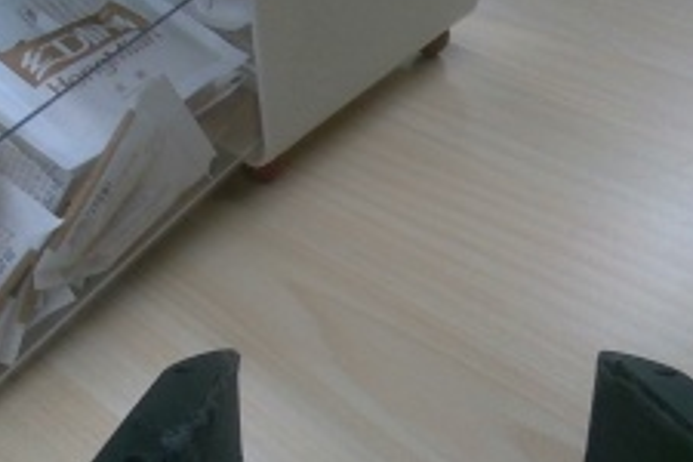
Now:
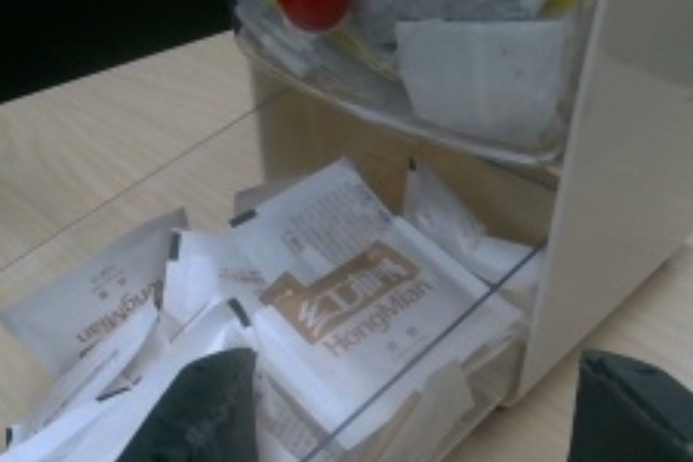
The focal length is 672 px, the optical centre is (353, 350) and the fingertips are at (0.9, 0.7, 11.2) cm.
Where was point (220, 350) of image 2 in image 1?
out of view
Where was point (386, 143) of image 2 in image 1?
out of view
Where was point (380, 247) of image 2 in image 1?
[111, 7]
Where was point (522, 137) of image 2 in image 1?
out of view
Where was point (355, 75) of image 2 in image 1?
out of view
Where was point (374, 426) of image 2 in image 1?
[96, 149]
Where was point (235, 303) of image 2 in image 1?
out of view
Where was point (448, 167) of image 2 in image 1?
out of view
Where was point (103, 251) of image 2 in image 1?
out of view
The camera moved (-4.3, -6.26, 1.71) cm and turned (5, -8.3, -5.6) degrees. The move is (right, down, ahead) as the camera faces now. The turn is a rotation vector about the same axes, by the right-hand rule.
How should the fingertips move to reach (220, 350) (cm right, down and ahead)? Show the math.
Match in image 1: out of view, so can't triangulate
Depth ~ 18.8 cm
Right of the camera = (x - centre x) * depth / focal length = (220 - 353) * 18.8 / 672 = -3.7 cm
Down from the camera = (y - centre y) * depth / focal length = (350 - 350) * 18.8 / 672 = 0.0 cm
Offset = (right, down, depth) - fingertips = (-3.7, 0.0, 18.8) - (0.9, 0.7, 11.2) = (-4.6, -0.7, 7.6) cm
Between the fingers? no
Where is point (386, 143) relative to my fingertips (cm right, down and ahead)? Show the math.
Match in image 1: out of view, so can't triangulate
Depth ~ 22.9 cm
Right of the camera = (x - centre x) * depth / focal length = (386 - 353) * 22.9 / 672 = 1.1 cm
Down from the camera = (y - centre y) * depth / focal length = (143 - 350) * 22.9 / 672 = -7.1 cm
Offset = (right, down, depth) - fingertips = (1.1, -7.1, 22.9) - (0.9, 0.7, 11.2) = (0.2, -7.8, 11.7) cm
Between the fingers? no
